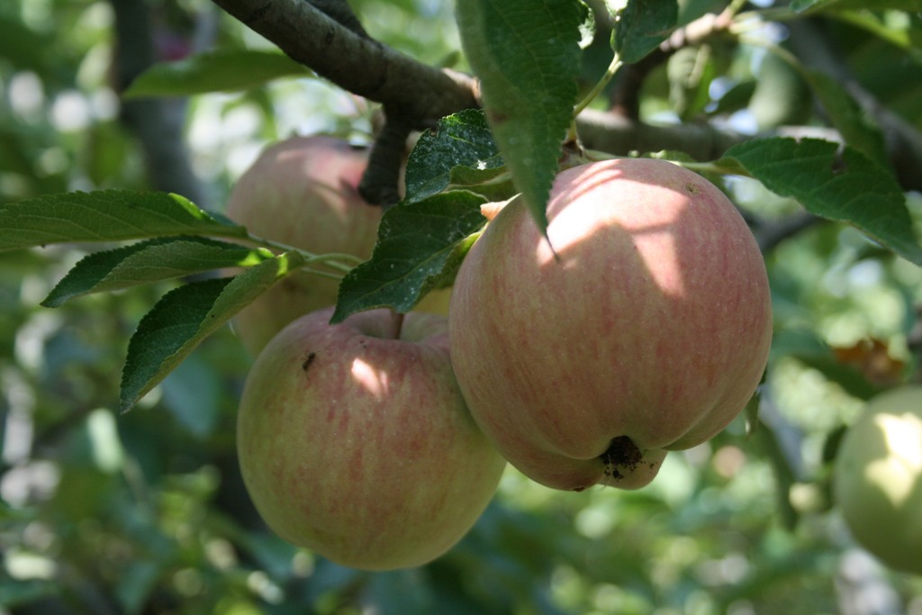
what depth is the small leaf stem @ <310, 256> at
about 0.373 meters
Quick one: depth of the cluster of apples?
about 0.316 meters
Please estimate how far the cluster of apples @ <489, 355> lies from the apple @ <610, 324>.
about 0.030 meters
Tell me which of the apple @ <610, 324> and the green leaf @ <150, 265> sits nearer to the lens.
the apple
